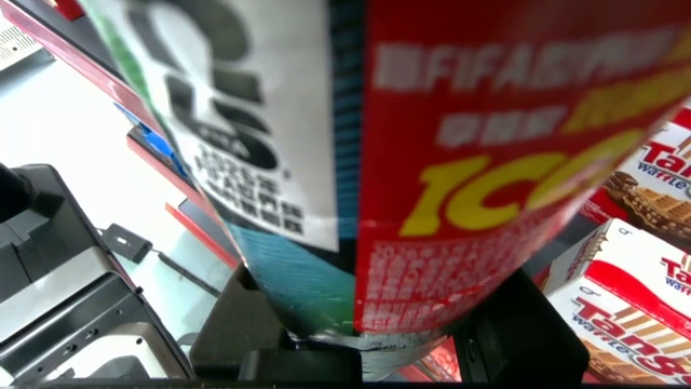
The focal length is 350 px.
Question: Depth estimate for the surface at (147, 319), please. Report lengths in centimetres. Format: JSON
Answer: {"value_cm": 51.6}

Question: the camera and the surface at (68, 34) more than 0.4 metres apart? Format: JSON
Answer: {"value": true}

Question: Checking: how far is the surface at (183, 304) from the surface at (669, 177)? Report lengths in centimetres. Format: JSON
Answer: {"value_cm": 180.1}

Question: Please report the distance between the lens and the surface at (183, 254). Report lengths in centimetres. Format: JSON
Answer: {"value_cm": 178.1}

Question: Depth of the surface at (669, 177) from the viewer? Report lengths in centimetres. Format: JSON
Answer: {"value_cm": 28.7}

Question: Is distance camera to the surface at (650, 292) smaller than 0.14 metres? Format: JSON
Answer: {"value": false}

